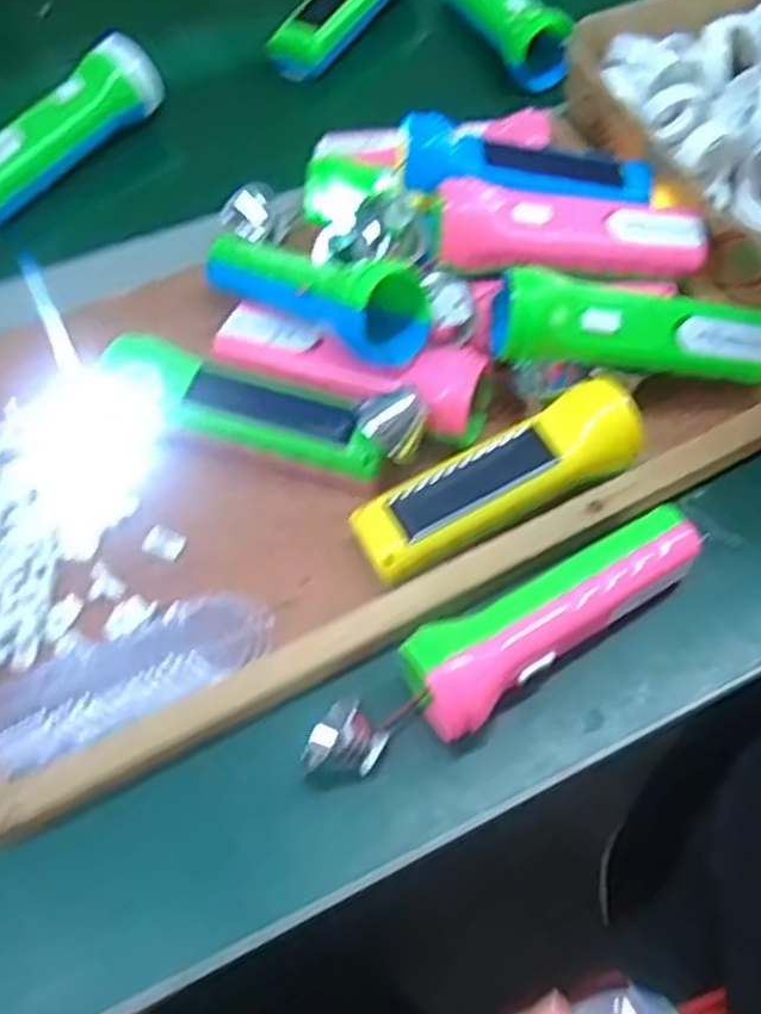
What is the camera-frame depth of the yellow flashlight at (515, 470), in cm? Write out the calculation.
Opposite edges: (360, 549), (638, 408)
Real size across the line of sight ≈ 16.6 cm
Size in the image = √((638 − 360)² + (549 − 408)²) = 312 px
Focal length ≈ 850 px
Distance = focal length × real size / size in the image = 850 × 16.6 / 312 = 45.2 cm
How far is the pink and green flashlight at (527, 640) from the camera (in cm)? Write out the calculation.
Opposite edges: (310, 775), (674, 505)
Real size across the line of sight ≈ 21.5 cm
Size in the image = √((674 − 310)² + (775 − 505)²) = 453 px
Distance = focal length × real size / size in the image = 850 × 21.5 / 453 = 40.3 cm
